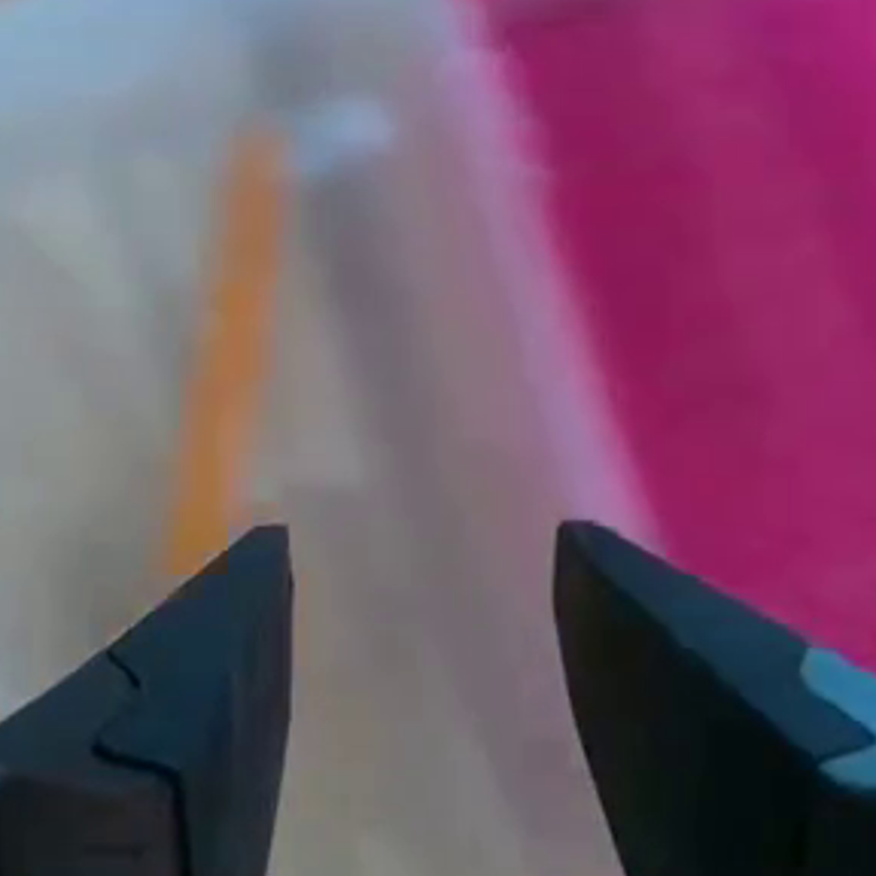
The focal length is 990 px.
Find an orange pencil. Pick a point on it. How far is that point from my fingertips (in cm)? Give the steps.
Where the fingertips would meet: at (439, 567), depth ≈ 10.9 cm
Orange pencil: at (226, 354), depth ≈ 21.6 cm
Ahead = object depth - fingertip depth = 21.6 - 10.9 = 10.7 cm
Right of the fingertips ≈ -3.6 cm
Down from the fingertips ≈ -2.8 cm
Distance = sqrt(ahead^2 + right^2 + down^2) = sqrt(10.7^2 + (-3.6)^2 + (-2.8)^2) = 11.6 cm
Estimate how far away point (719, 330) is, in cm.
22.2
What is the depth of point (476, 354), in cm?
21.9
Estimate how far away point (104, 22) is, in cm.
20.6
